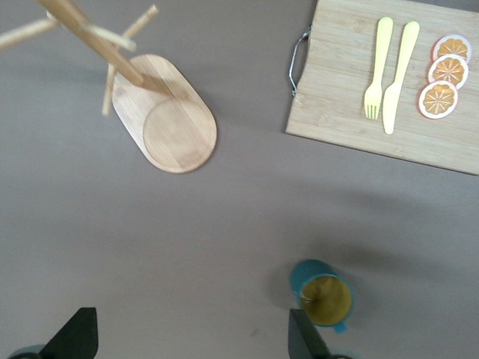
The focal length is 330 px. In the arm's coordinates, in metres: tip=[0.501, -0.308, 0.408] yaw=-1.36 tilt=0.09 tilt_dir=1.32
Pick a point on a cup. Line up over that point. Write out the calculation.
Cup: at (323, 293)
Where the gripper would land: (227, 228)
Offset right in the image ≈ 0.162 m
Offset up in the image ≈ -0.111 m
Image right, in the arm's axes = (cos(yaw), sin(yaw)) = (cos(-1.36), sin(-1.36)) = (0.209, -0.978)
Image up, in the arm's axes = (-sin(yaw), cos(yaw)) = (0.978, 0.209)
Move = offset right · image right + offset up · image up = 0.162 · (0.209, -0.978) + (-0.111) · (0.978, 0.209) = (-0.075, -0.182) m
New position = tip + move = (0.501, -0.308) + (-0.075, -0.182) = (0.426, -0.490) m
Distance to move = √((-0.075)² + (-0.182)²) = 0.197 m
Already lined up (within 0.02 m)? 0.197 ≥ 0.02, so no
